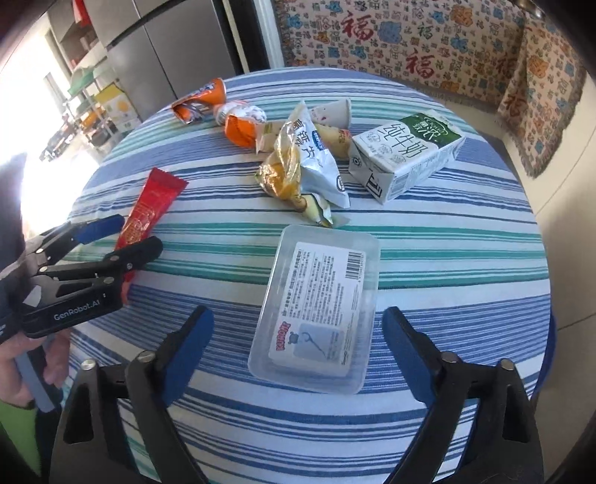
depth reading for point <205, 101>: 24.4 cm
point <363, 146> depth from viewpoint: 15.5 cm
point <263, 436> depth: 10.5 cm
